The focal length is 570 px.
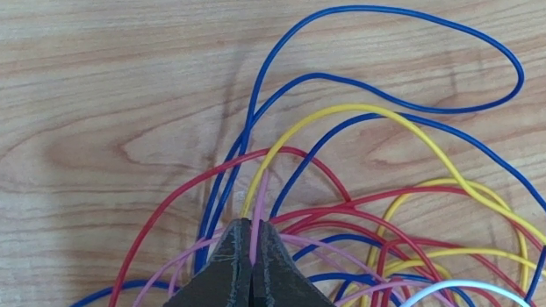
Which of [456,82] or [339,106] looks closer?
[339,106]

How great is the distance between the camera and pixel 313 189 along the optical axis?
0.192 m

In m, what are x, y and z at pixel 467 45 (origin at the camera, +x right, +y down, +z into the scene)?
(0.072, -0.040, 0.213)

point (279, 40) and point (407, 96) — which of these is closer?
point (279, 40)

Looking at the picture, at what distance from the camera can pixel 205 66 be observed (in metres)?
0.180

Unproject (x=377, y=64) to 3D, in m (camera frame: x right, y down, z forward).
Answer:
(0.036, -0.031, 0.200)

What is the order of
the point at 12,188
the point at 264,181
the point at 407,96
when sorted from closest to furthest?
the point at 12,188 → the point at 264,181 → the point at 407,96

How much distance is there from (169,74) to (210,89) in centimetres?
1.3

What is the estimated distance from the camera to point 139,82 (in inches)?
6.80

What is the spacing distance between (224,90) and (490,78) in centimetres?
10.3

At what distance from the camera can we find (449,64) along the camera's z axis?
0.210m

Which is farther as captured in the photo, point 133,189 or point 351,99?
point 351,99

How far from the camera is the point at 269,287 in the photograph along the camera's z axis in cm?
9.7

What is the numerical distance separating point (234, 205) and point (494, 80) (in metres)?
0.111

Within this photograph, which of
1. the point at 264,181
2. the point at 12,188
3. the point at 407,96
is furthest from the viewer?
the point at 407,96

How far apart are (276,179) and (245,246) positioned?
0.067 metres

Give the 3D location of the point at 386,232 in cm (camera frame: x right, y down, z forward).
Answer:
(4.0, 2.8, 20.0)

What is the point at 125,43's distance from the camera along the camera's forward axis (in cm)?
17.2

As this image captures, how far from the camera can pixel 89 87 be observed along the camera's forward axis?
16.8 centimetres

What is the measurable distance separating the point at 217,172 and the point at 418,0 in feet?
0.322

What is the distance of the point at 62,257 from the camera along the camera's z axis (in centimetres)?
16.5

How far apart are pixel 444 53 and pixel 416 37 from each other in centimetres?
1.3

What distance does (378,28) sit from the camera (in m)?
0.200
